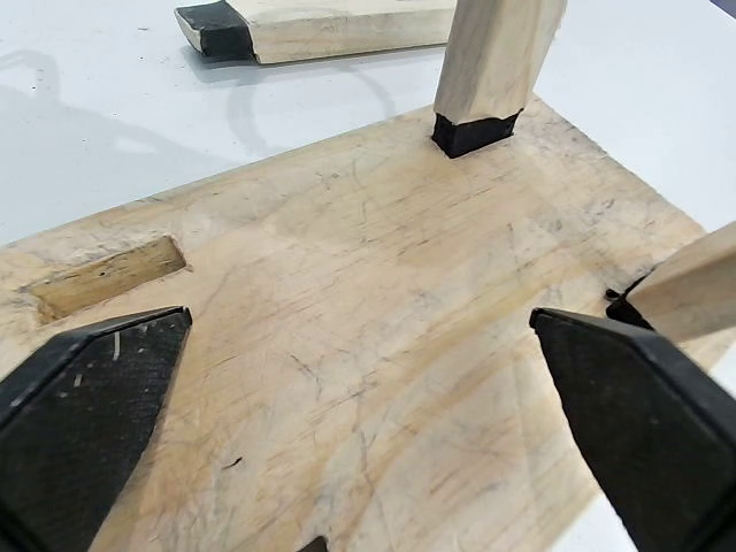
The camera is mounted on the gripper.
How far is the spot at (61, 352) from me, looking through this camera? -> 62 mm
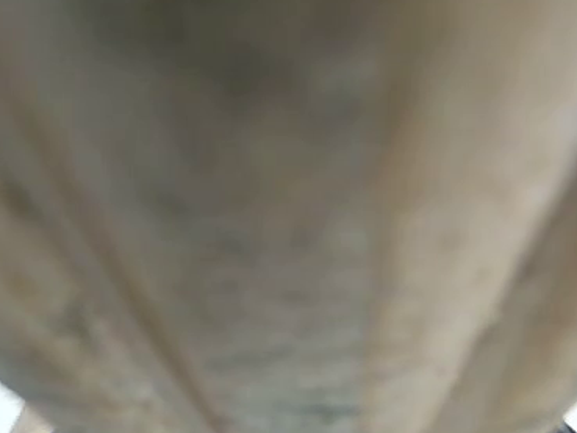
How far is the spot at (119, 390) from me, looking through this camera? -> 51 mm
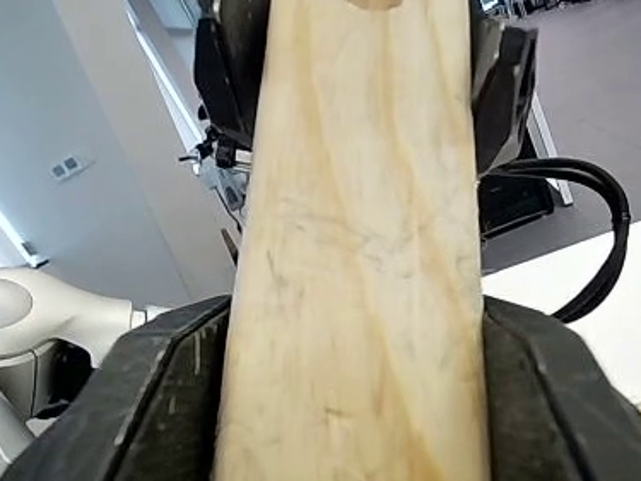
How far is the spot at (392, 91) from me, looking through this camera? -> 96 mm
